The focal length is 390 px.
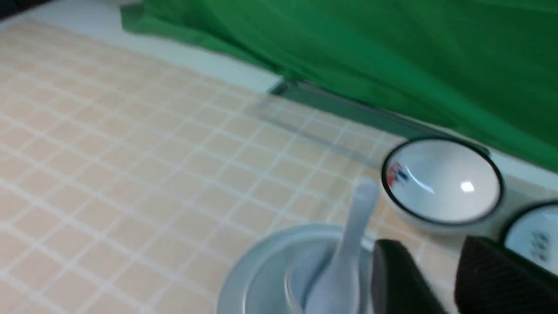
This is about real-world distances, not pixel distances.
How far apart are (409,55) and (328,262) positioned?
0.909ft

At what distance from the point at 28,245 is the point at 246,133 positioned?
259 mm

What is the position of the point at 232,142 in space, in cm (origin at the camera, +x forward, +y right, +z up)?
(48.8, -6.7, 2.7)

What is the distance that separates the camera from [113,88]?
56.4 cm

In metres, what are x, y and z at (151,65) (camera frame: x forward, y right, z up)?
(0.603, -0.206, 0.151)

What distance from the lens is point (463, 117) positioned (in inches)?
18.86

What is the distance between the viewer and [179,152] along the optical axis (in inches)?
18.78

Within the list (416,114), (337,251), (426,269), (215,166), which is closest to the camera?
(337,251)

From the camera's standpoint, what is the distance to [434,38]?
0.449 metres

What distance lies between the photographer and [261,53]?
59.5 centimetres

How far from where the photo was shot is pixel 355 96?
0.542 m

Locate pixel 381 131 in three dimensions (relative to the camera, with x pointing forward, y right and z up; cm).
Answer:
(49.7, 11.9, 4.2)

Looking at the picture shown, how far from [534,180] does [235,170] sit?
13.28 inches

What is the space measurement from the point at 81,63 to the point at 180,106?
0.662 feet

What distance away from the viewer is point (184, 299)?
1.168ft

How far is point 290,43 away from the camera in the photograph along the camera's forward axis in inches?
21.87

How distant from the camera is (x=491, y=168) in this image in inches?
15.00

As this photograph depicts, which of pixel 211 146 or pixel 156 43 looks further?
pixel 156 43

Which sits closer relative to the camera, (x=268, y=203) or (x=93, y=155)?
(x=268, y=203)

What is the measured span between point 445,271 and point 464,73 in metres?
0.226

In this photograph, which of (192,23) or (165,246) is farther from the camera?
(192,23)

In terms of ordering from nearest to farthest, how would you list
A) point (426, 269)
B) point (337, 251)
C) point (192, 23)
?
point (337, 251), point (426, 269), point (192, 23)

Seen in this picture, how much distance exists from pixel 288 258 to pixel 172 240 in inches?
4.70
